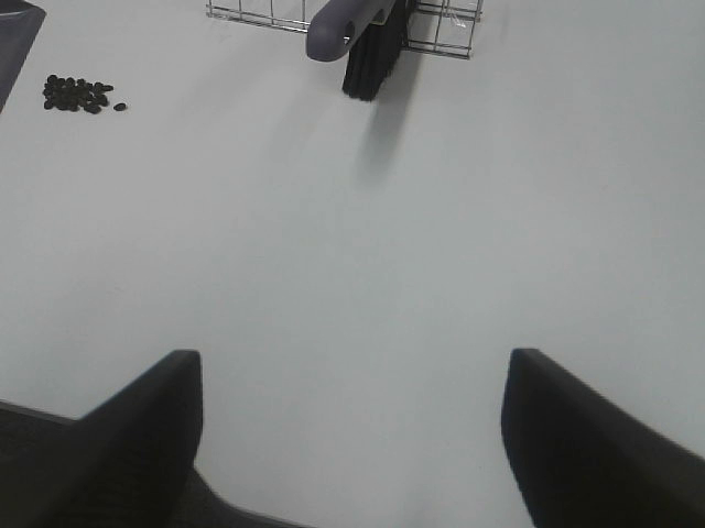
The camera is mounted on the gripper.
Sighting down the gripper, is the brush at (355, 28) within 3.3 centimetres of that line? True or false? false
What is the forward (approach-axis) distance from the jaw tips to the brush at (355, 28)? 31.6 centimetres
